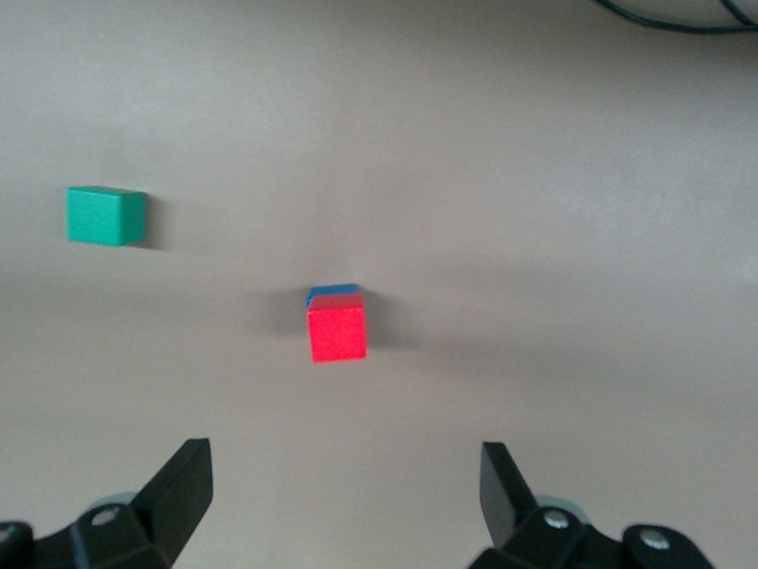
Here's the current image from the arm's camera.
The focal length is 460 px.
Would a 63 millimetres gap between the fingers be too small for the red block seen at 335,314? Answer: no
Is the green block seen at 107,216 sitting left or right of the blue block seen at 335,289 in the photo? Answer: left
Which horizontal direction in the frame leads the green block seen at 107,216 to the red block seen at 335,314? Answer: right
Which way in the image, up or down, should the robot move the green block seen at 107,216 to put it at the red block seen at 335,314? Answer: down
